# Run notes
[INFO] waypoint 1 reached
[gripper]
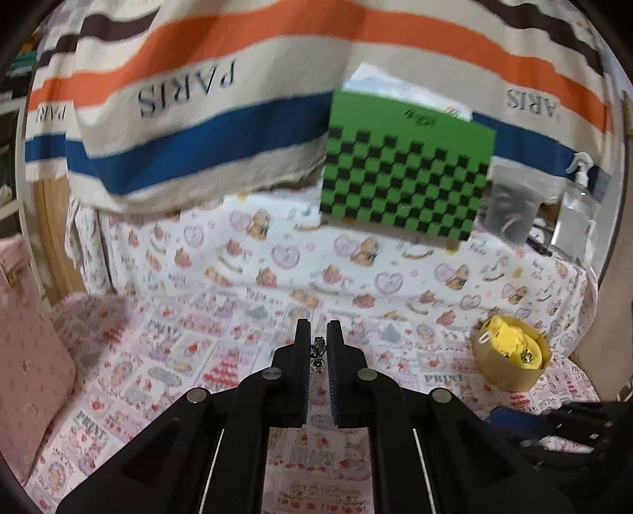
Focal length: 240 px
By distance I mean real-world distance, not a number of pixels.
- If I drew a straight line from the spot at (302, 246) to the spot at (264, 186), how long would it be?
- About 9.3cm.
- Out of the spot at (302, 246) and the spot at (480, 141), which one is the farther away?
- The spot at (302, 246).
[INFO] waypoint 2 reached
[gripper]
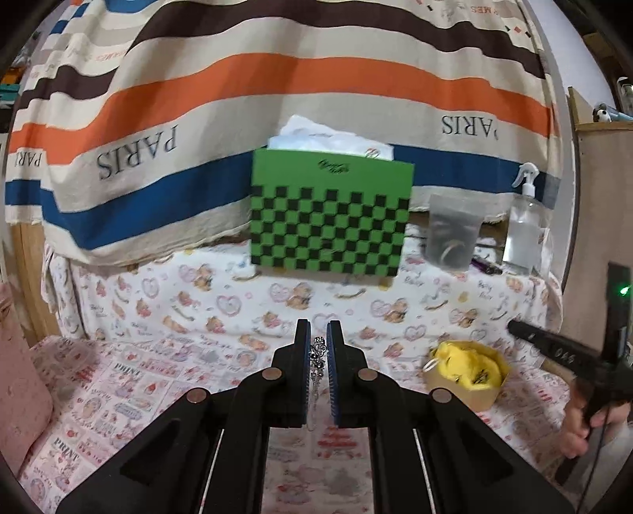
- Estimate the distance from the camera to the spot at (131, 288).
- About 30.6cm.
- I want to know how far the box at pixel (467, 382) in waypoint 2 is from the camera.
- About 22.2cm.
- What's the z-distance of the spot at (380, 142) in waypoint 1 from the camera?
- About 20.5cm.
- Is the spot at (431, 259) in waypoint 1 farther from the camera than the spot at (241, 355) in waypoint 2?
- No.
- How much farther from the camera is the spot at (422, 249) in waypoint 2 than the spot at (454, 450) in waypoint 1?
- 34.8cm.
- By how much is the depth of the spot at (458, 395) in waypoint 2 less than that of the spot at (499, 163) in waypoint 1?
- 6.7cm.
